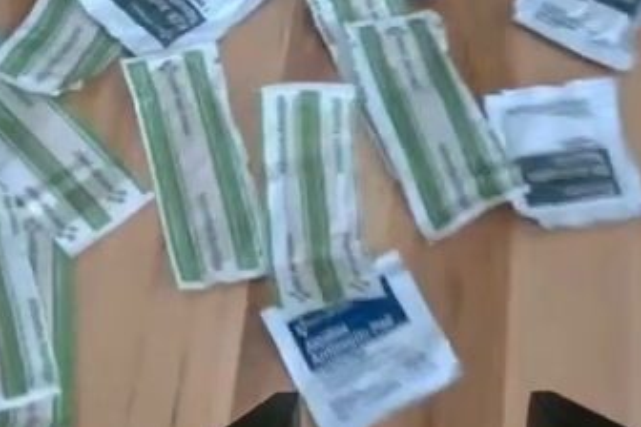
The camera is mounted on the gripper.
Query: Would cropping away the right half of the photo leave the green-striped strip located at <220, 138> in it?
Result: Yes
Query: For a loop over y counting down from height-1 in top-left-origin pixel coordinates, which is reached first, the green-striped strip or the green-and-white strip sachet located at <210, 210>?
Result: The green-and-white strip sachet
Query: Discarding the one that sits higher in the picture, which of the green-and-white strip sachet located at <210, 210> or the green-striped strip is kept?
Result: The green-and-white strip sachet
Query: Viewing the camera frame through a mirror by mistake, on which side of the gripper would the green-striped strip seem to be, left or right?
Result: Right
